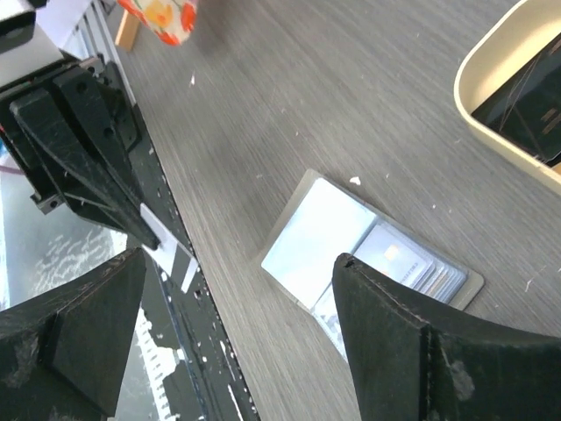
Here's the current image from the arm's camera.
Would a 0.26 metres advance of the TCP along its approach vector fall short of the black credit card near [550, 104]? No.
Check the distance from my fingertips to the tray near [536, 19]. 0.256 metres.
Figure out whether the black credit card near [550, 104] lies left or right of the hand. Right.
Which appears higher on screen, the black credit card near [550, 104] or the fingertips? The black credit card near [550, 104].
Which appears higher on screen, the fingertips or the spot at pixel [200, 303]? The fingertips.
